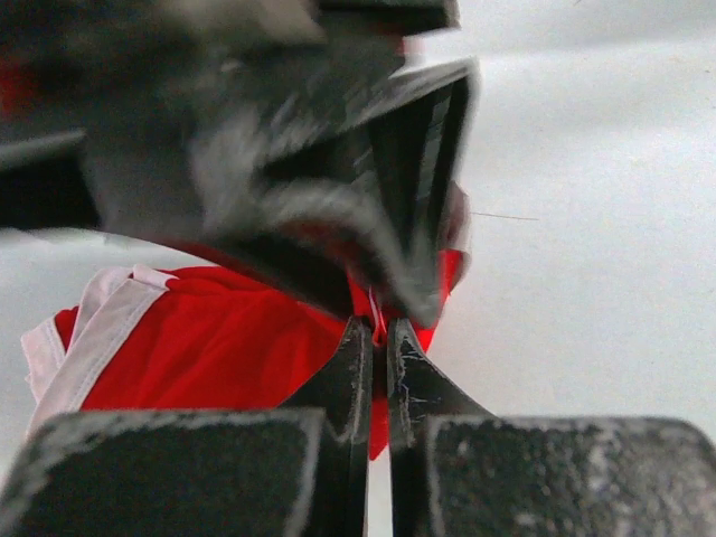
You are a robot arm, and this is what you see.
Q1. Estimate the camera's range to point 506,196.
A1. Point 506,196 lies at roughly 227 mm from the camera.

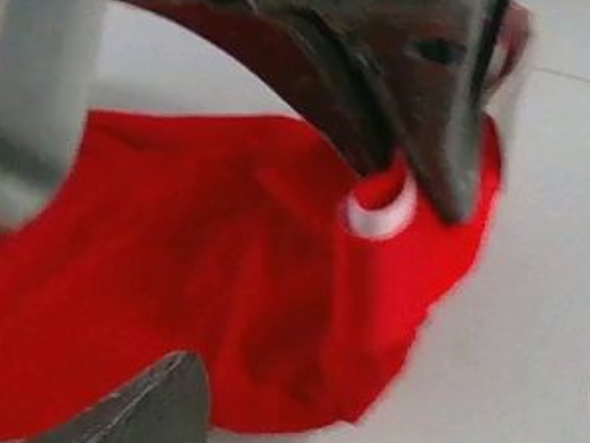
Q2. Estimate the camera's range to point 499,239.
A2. Point 499,239 lies at roughly 232 mm from the camera.

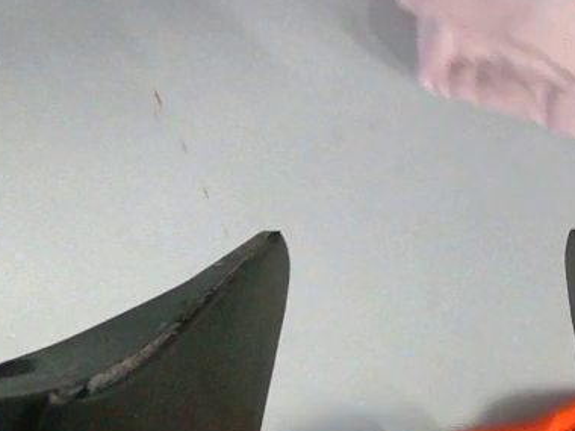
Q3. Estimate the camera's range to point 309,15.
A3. Point 309,15 lies at roughly 197 mm from the camera.

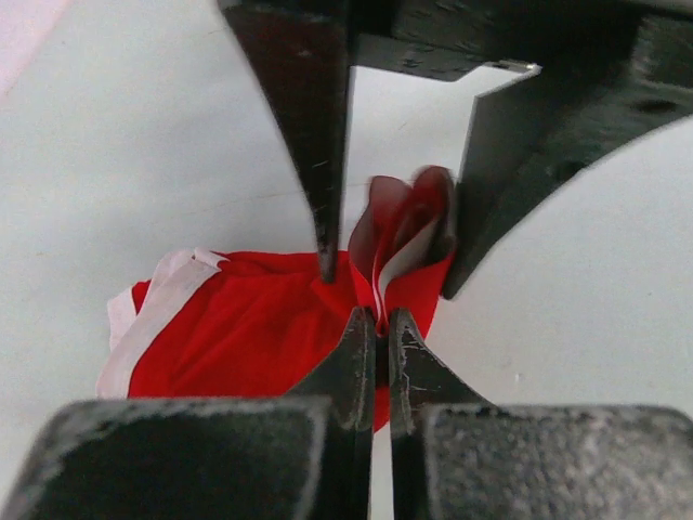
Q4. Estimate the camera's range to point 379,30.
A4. Point 379,30 lies at roughly 118 mm from the camera.

